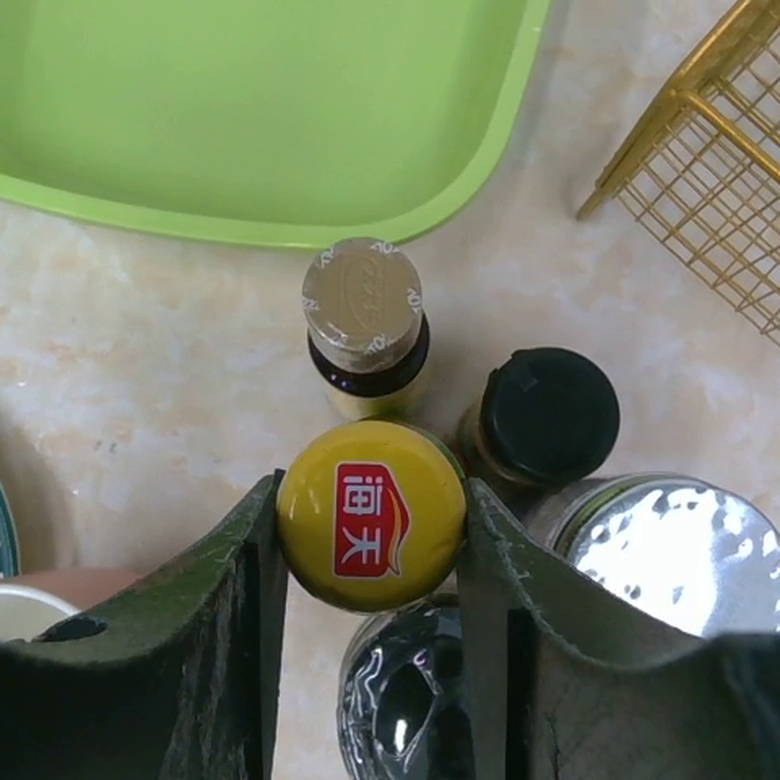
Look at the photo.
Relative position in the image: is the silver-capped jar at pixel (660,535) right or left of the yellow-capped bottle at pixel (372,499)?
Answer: right
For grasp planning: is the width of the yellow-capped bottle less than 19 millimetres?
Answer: no
